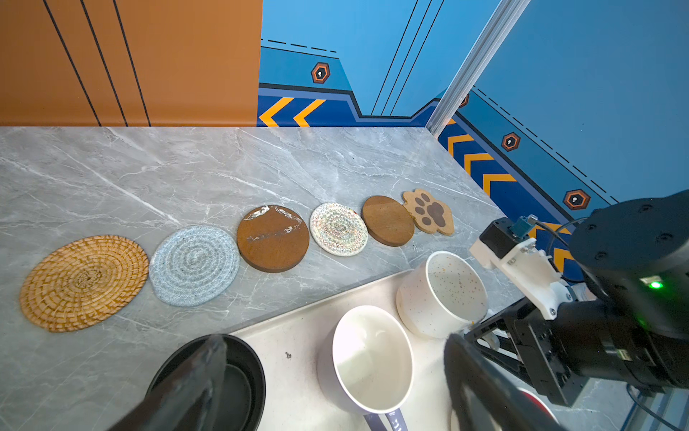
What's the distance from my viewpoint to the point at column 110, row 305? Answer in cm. 26.8 centimeters
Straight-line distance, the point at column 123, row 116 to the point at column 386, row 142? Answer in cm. 57.1 centimeters
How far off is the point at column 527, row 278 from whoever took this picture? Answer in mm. 236 millimeters
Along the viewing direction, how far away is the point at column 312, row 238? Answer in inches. 15.9 inches
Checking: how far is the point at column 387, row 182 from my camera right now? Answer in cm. 55.5 centimeters
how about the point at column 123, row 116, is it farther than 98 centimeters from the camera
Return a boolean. false
